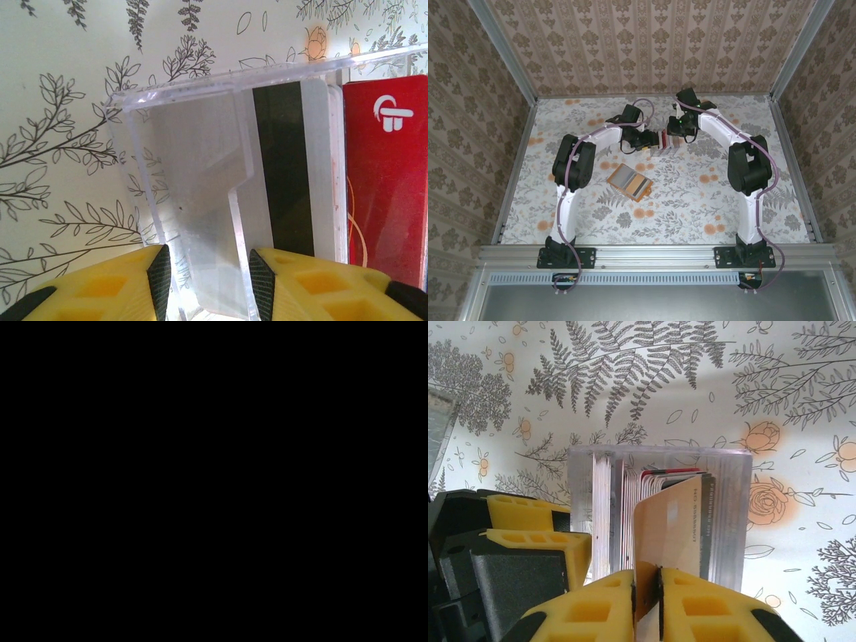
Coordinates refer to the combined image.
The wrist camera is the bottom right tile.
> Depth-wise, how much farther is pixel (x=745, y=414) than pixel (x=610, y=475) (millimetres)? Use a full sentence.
The extra depth of pixel (x=745, y=414) over pixel (x=610, y=475) is 23 millimeters.
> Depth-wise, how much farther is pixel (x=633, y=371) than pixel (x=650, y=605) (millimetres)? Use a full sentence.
The extra depth of pixel (x=633, y=371) over pixel (x=650, y=605) is 87 millimeters.
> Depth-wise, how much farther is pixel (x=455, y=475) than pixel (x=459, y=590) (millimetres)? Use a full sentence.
The extra depth of pixel (x=455, y=475) over pixel (x=459, y=590) is 151 millimeters.
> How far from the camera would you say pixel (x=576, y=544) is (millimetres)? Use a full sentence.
Pixel (x=576, y=544) lies at roughly 137 millimeters from the camera.
